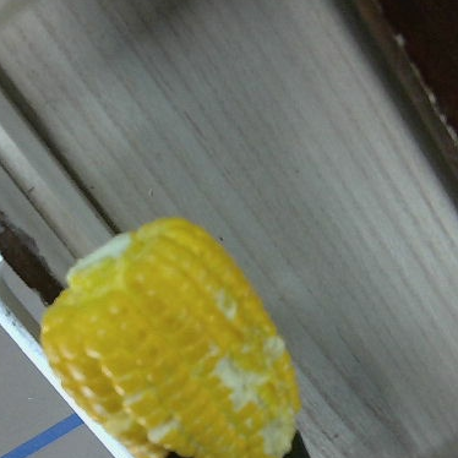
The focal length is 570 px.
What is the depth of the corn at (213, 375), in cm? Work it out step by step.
Actual span ≈ 4.6 cm
Edges: (128, 447), (273, 326)
Span in the image = √((273 − 128)² + (447 − 326)²) = 189 px
Distance from the camera = focal length × actual span ÷ span in the image = 570 × 4.6 ÷ 189 = 13.9 cm
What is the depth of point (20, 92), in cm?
23.4
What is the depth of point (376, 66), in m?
0.23
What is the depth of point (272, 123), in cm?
23.9
